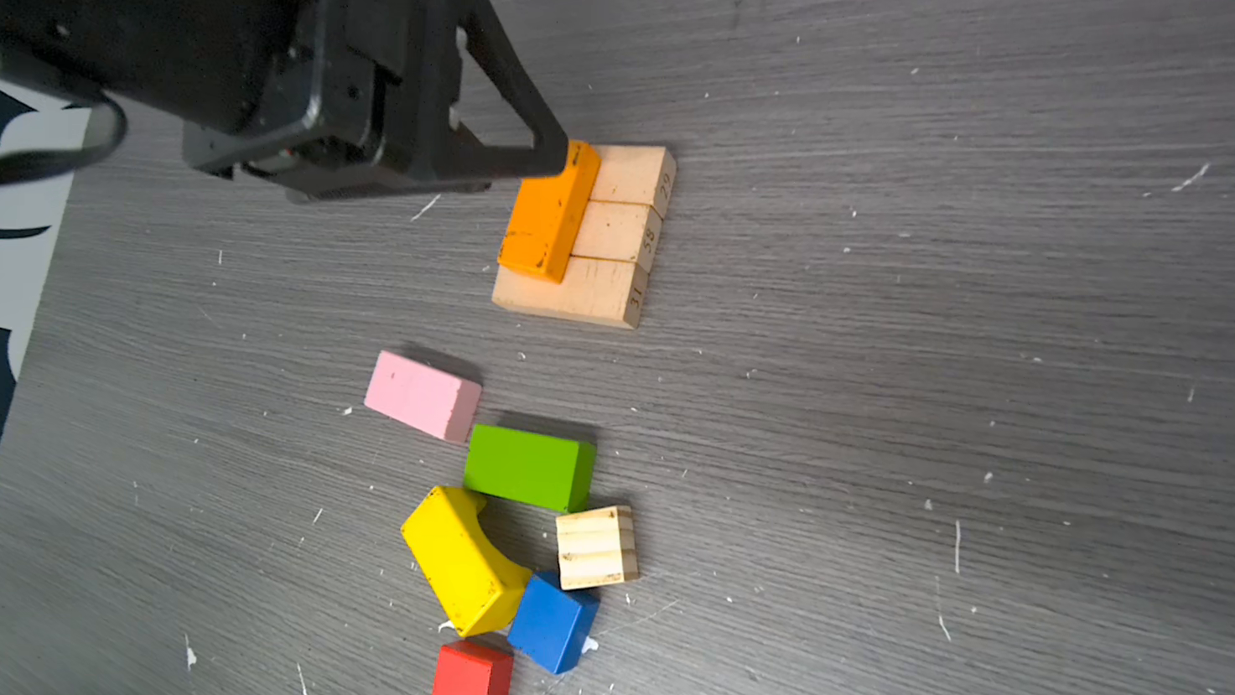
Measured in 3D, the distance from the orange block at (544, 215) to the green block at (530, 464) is 10.3 cm.
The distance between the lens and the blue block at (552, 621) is 23.4 cm.
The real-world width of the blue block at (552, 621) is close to 3.1 cm.
